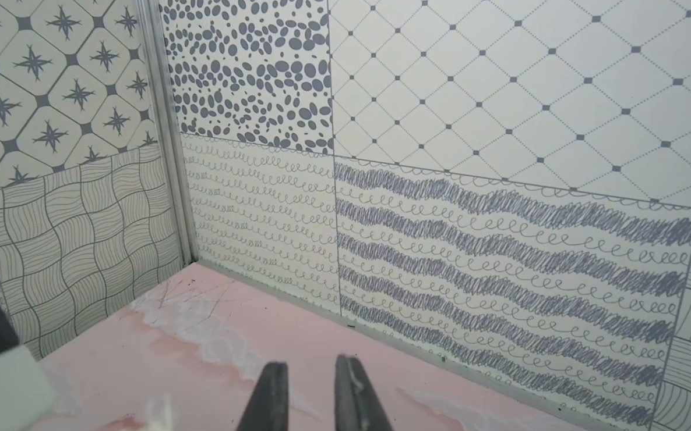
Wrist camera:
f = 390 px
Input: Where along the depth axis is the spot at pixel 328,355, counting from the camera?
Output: Close to 62.3 cm.
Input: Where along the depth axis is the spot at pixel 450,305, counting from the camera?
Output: Close to 60.0 cm.
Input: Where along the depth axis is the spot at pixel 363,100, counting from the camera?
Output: Close to 54.5 cm.
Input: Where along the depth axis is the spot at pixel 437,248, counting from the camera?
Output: Close to 57.3 cm.
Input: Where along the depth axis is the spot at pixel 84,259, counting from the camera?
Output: Close to 69.4 cm.
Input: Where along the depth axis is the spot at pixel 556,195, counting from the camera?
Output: Close to 47.2 cm.
